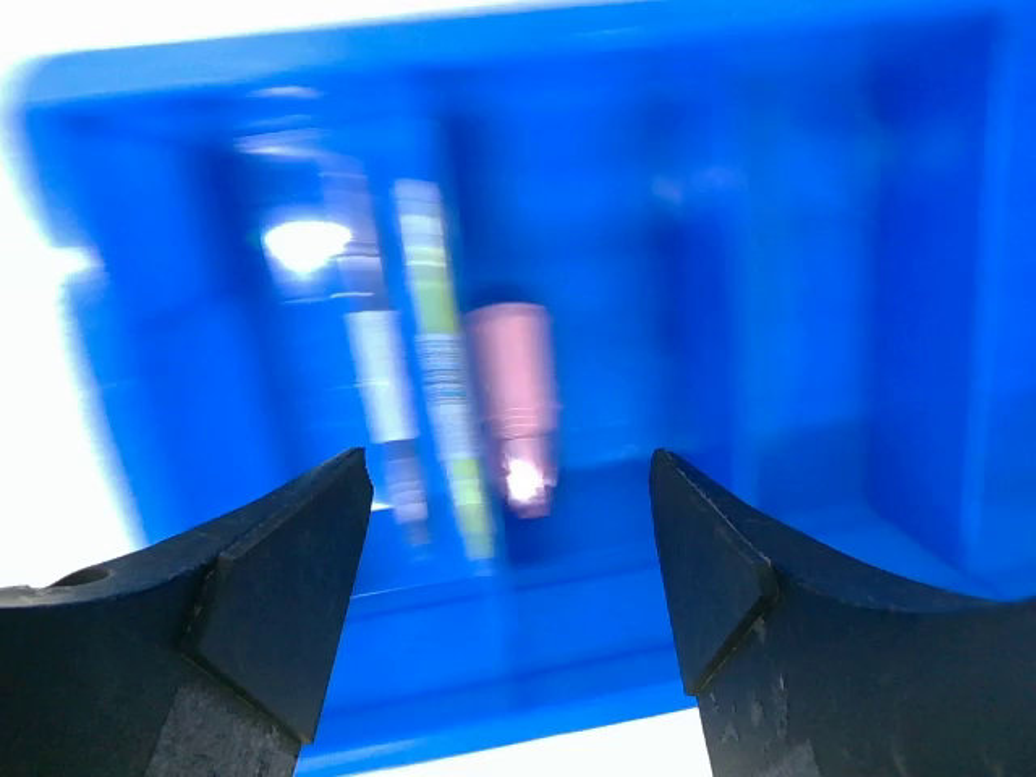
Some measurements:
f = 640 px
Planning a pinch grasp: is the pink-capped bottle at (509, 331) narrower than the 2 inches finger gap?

yes

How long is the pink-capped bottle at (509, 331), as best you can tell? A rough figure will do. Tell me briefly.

around 3 inches

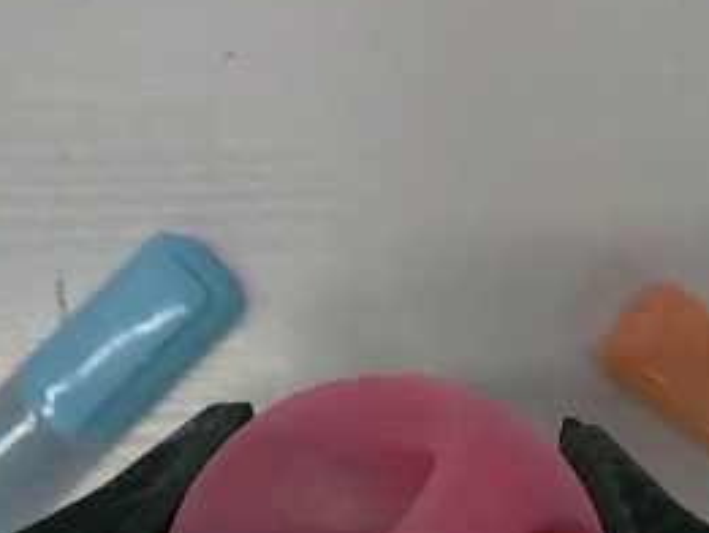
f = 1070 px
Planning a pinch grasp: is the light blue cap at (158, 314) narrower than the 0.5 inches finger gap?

no

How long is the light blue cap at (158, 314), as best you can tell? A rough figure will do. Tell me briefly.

around 2 inches

